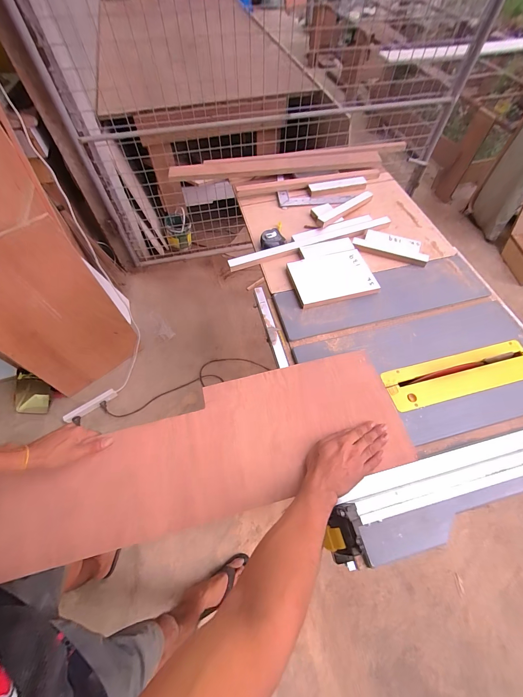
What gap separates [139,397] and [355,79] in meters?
1.799

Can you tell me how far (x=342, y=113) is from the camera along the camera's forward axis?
1284 millimetres

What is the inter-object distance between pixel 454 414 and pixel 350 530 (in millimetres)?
336

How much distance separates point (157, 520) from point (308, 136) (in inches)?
63.38

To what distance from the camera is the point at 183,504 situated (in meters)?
0.494

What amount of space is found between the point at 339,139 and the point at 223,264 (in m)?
0.933

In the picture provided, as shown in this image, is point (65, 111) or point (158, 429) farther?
point (65, 111)

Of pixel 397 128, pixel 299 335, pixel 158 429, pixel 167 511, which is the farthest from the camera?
pixel 397 128

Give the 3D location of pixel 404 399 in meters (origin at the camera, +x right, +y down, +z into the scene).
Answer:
(0.307, 0.110, 0.602)

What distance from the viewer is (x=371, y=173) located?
98.8 cm

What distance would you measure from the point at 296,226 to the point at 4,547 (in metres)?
0.972

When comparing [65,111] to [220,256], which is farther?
[220,256]

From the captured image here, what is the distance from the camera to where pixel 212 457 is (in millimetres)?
533

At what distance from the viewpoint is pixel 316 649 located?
3.319 ft

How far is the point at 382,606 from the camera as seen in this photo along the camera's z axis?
1.074 m

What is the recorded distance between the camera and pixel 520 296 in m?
1.747

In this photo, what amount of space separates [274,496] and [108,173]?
5.021 ft

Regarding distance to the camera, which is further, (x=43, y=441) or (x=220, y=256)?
(x=220, y=256)

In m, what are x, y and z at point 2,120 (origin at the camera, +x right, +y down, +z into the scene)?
(-0.934, -0.822, 1.011)

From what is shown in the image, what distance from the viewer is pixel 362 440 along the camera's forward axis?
52.4 centimetres

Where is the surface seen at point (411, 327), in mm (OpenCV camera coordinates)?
(371, -52, 694)

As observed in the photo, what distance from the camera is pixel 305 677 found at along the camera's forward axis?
97.2cm

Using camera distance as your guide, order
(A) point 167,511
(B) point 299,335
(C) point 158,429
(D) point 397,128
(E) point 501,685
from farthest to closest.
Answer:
1. (D) point 397,128
2. (E) point 501,685
3. (B) point 299,335
4. (C) point 158,429
5. (A) point 167,511
